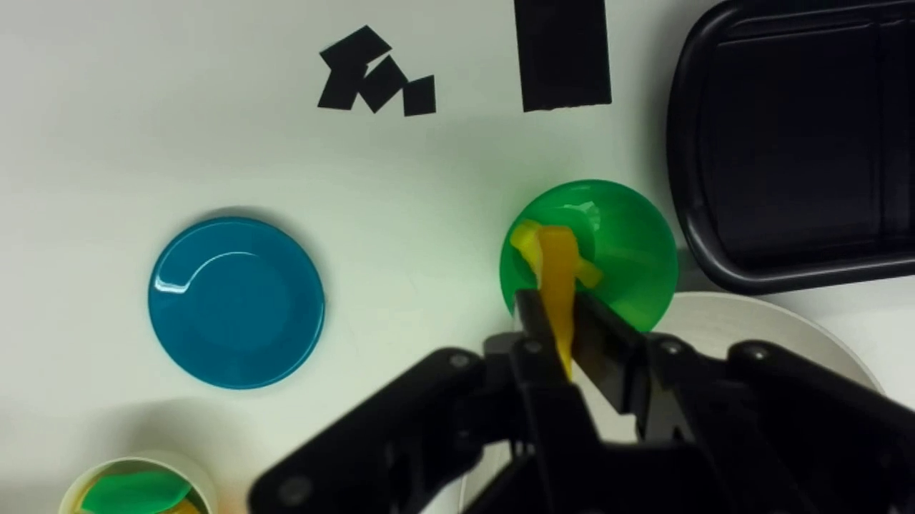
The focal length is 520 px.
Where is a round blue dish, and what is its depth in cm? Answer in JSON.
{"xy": [236, 303], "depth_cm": 29.8}
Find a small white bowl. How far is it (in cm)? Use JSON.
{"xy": [204, 478], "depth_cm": 29.2}
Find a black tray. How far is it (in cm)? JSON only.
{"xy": [801, 158], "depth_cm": 29.6}
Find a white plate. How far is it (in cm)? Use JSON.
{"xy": [765, 325], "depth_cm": 29.3}
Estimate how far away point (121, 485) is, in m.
0.275
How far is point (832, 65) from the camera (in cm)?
28.9
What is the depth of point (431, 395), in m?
0.108
